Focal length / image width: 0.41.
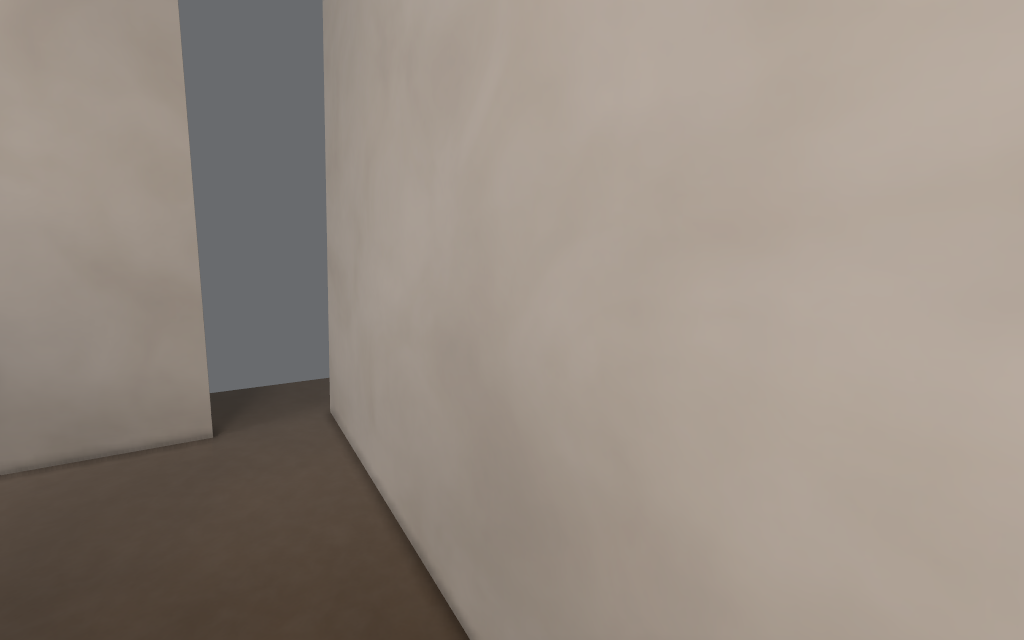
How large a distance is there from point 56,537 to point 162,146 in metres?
1.064

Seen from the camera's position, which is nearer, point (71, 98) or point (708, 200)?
point (708, 200)

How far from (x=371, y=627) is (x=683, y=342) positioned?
865mm

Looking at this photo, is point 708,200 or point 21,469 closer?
point 708,200

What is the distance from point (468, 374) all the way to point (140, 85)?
51.83 inches

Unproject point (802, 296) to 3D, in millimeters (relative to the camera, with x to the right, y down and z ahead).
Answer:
(226, -18, 342)

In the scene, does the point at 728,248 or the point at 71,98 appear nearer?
the point at 728,248

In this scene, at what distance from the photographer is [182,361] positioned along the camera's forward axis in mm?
1443

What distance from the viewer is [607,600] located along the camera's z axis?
542 millimetres

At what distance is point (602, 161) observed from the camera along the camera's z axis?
503 millimetres

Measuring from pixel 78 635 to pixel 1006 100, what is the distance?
1.420 m

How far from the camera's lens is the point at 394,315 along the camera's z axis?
110.3 cm

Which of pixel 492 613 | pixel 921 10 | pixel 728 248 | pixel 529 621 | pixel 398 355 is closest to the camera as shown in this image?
pixel 921 10

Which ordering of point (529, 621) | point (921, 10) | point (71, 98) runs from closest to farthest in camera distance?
1. point (921, 10)
2. point (529, 621)
3. point (71, 98)

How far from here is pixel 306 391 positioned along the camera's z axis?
6.523ft

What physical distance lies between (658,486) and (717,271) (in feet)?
0.766

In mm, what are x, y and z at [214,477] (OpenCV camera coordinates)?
(-892, 472, 1318)

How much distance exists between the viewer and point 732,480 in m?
0.399

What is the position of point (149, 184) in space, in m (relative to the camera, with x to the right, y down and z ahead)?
(-1.075, -0.402, 1.303)

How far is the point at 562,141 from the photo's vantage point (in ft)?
1.824

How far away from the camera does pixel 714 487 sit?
1.359ft

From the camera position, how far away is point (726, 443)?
0.401 metres

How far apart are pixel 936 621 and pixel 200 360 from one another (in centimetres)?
177.4
